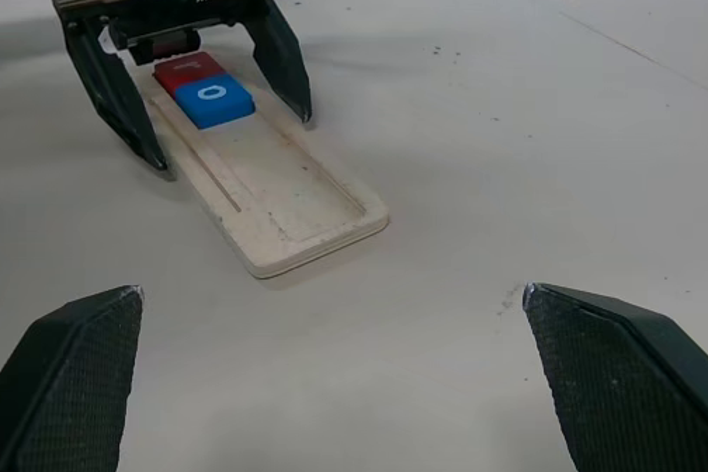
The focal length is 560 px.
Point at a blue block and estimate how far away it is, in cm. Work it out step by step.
Pixel: (211, 101)
Opposite edges: (184, 110), (246, 90)
Size in the image = sqrt((246 - 184)^2 + (110 - 90)^2) = 65 px
Physical size ≈ 3.1 cm
Distance from the camera = focal length * physical size / size in the image = 560 * 3.1 / 65 = 26.7 cm
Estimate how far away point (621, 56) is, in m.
0.287
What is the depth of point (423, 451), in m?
0.141
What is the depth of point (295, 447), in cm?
14.6
